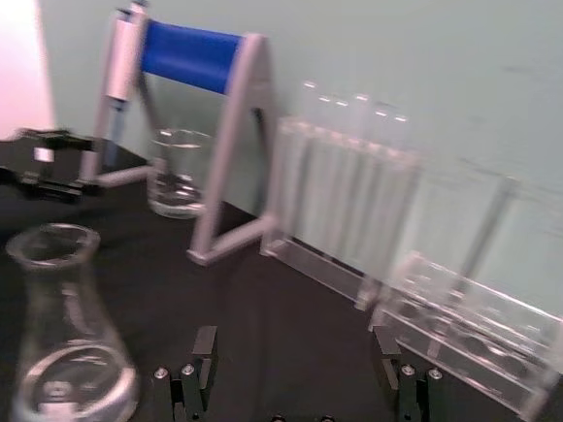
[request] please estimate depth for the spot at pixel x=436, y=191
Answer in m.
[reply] 0.422 meters
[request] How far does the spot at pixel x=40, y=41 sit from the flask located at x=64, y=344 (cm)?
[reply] 99.6 centimeters
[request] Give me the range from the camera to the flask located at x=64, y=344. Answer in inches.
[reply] 9.4 inches
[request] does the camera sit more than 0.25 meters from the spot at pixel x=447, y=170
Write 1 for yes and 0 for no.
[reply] 1
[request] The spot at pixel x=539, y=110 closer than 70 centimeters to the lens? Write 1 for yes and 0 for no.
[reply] 1
